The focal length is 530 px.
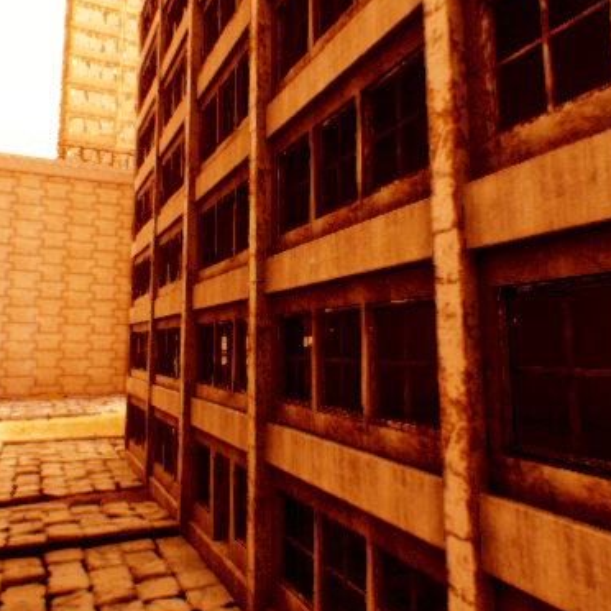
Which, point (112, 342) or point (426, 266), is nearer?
point (426, 266)

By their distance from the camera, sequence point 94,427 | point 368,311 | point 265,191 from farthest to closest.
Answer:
point 94,427 > point 265,191 > point 368,311

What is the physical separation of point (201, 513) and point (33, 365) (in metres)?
31.2

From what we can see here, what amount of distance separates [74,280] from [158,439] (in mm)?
26880

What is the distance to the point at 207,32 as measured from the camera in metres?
14.7

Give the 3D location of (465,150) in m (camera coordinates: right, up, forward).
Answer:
(1.64, 1.63, 5.54)

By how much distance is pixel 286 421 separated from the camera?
9.14m

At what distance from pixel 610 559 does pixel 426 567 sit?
7.63ft

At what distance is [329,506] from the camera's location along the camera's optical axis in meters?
7.84

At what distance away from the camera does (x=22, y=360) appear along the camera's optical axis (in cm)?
3821

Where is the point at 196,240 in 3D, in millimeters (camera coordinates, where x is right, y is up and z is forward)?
(-3101, 1848, 14385)

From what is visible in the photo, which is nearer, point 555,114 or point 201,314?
point 555,114

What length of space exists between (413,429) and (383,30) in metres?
5.01

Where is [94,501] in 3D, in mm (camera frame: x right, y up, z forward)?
(-6537, -5977, 15997)

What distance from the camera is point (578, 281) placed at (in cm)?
457

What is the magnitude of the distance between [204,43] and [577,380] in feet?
41.9

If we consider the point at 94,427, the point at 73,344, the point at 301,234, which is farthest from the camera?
the point at 73,344

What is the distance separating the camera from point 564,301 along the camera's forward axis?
15.4 ft

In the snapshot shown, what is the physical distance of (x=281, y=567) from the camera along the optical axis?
9.33 m

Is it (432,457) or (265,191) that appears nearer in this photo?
(432,457)

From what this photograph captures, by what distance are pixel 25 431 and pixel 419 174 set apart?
28029 mm

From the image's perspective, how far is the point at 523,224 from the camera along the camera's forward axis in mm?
4814

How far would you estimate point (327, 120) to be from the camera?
828 centimetres
